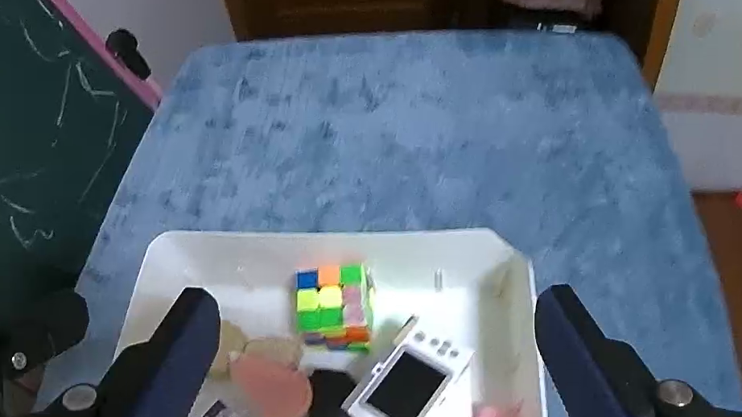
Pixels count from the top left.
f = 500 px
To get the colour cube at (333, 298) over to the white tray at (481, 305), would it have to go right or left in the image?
right

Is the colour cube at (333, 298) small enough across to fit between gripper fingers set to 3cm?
nope

